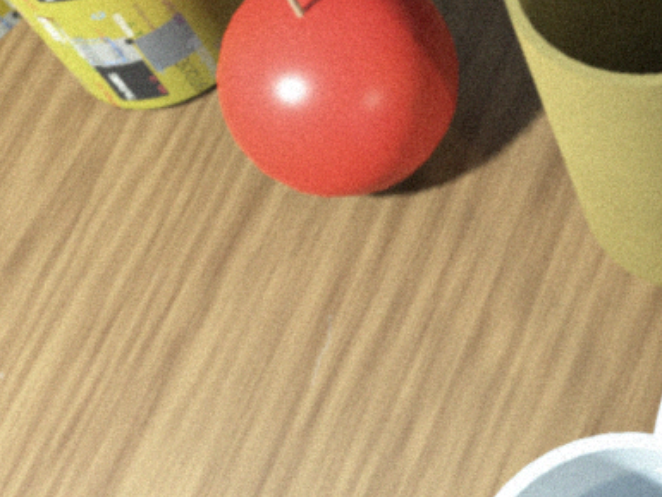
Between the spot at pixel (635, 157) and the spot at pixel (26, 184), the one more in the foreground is the spot at pixel (635, 157).
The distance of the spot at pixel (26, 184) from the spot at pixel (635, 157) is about 24.2 cm.
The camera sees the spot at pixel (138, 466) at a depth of 44.8 cm.
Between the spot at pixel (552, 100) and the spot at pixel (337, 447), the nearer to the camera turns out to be the spot at pixel (552, 100).
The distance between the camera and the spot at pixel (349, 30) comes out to 41.3 cm.
